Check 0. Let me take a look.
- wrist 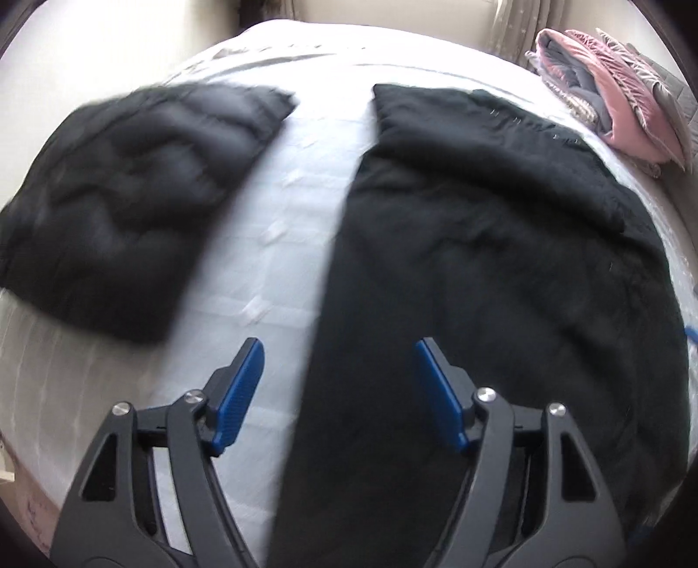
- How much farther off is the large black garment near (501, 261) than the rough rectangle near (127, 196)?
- Something like 3.8 centimeters.
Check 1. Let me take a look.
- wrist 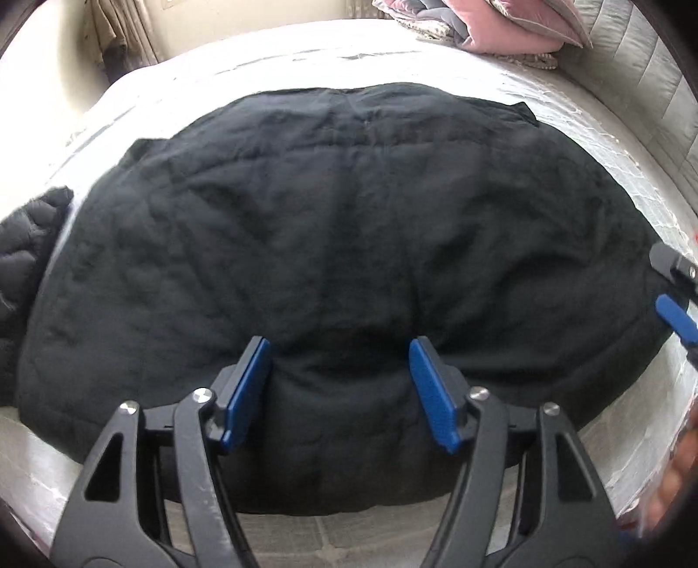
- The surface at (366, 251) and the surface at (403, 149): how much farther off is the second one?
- I'd say 2.8 centimeters.
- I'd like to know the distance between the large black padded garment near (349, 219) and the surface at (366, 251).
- Approximately 2.0 centimeters.
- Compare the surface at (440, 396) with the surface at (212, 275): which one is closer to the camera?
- It looks like the surface at (440, 396) is nearer.
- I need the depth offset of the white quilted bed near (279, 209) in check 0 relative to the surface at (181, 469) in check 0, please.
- Looks like 15.7 centimeters.
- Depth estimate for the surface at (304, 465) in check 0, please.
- The camera is 11.0 centimeters from the surface at (304, 465) in check 0.
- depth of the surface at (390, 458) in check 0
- The surface at (390, 458) in check 0 sits about 10.7 centimeters away.
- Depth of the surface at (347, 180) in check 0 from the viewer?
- Its depth is about 22.0 centimeters.
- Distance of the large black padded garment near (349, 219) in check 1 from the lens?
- Roughly 13.4 centimeters from the viewpoint.
